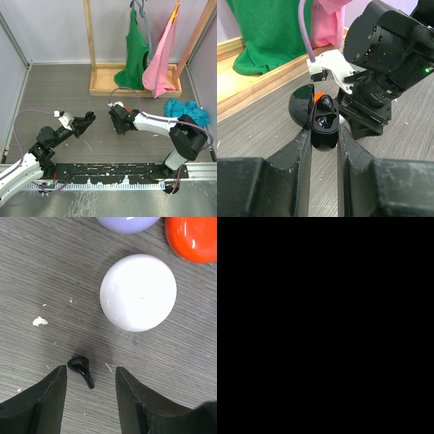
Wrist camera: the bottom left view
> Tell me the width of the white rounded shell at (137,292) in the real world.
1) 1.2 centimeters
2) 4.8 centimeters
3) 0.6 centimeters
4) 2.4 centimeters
2
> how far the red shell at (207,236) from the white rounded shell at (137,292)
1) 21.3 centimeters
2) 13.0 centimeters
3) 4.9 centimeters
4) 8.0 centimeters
3
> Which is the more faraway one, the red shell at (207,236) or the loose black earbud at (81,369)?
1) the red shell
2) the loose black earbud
2
